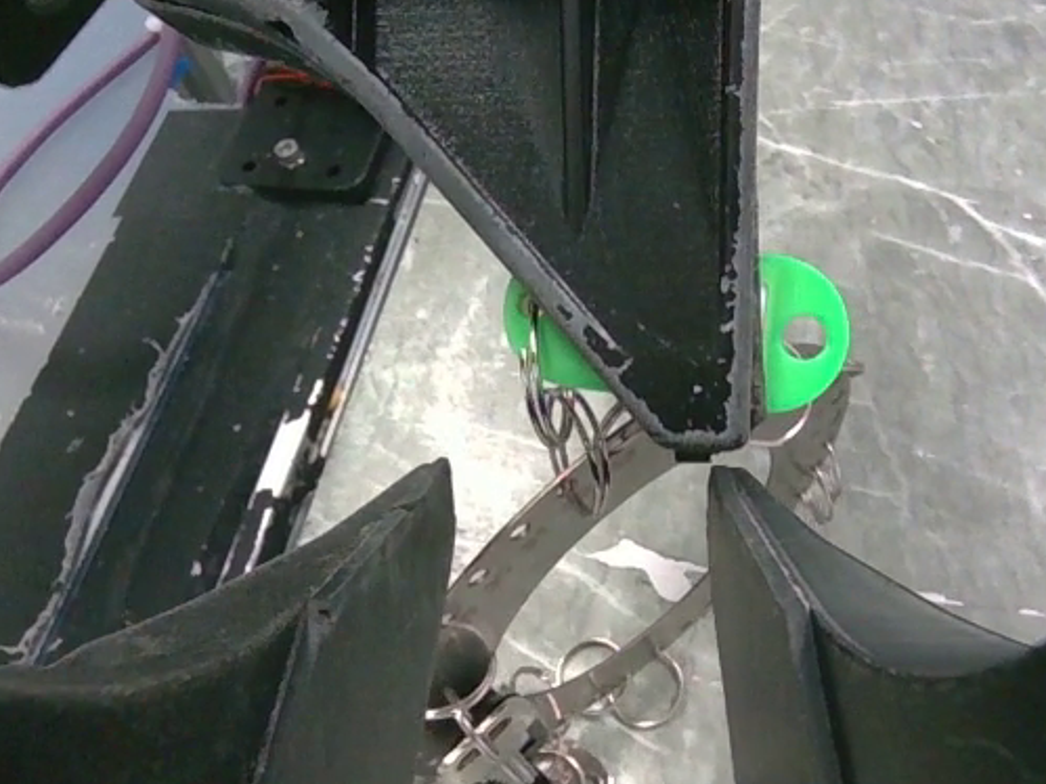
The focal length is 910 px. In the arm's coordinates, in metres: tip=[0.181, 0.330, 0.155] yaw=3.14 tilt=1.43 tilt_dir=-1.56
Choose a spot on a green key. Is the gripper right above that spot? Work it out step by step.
Green key: at (799, 300)
Going straight down, the gripper lands at: (645, 696)
Error right in the picture ≈ 0.035 m
Error up in the picture ≈ 0.013 m
Picture right, in the arm's axes = (cos(yaw), sin(yaw)) = (cos(3.14), sin(3.14)) = (-1.000, 0.002)
Picture up, in the arm's axes = (-sin(yaw), cos(yaw)) = (-0.002, -1.000)
Move = error right × picture right + error up × picture up = 0.035 × (-1.000, 0.002) + 0.013 × (-0.002, -1.000) = (-0.035, -0.013) m
Goal = tip + move = (0.181, 0.330) + (-0.035, -0.013) = (0.146, 0.317) m
Distance to move = √((-0.035)² + (-0.013)²) = 0.037 m
Lined up (within 0.02 m)? 0.037 ≥ 0.02, so no
